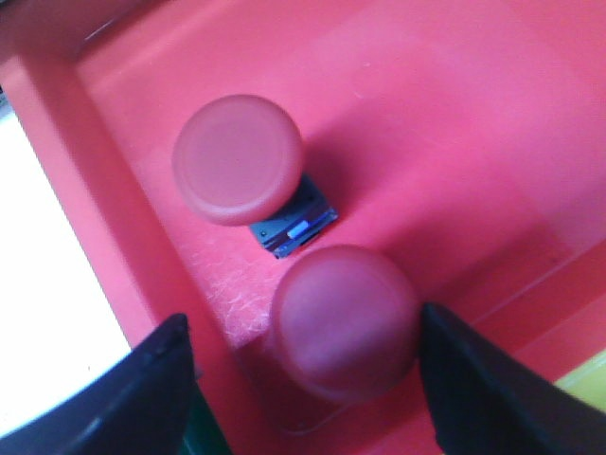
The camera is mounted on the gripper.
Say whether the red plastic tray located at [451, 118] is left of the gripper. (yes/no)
No
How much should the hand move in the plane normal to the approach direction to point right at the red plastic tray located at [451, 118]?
Right by 6.0cm and up by 4.0cm
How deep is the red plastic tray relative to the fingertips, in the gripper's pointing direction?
10.2cm
